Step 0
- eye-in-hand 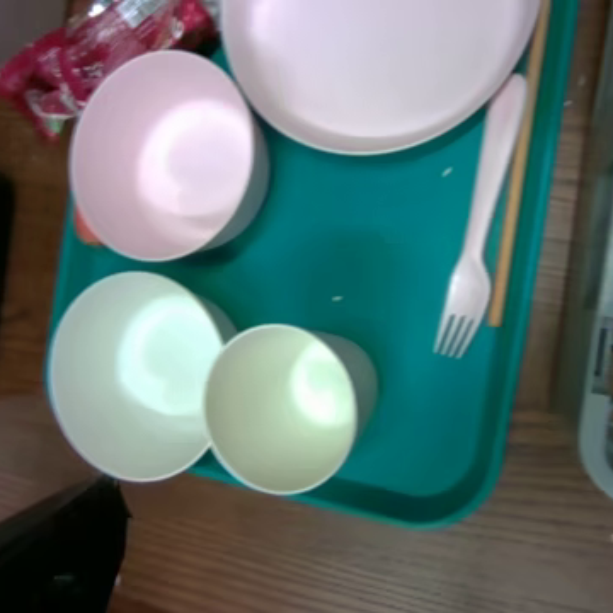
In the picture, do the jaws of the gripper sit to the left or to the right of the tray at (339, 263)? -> right
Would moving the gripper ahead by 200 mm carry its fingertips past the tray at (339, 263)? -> no
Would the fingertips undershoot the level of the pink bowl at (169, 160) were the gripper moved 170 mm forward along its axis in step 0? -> yes
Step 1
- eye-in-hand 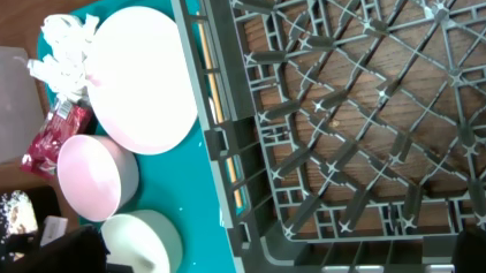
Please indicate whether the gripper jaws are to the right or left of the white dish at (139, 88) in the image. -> right
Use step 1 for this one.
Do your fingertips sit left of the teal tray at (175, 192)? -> no
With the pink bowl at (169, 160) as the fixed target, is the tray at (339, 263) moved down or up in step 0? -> up
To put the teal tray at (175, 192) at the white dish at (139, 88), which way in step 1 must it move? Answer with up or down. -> up
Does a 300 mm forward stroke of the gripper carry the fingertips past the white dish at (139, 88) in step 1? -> no
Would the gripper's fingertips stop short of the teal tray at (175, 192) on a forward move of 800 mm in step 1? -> no
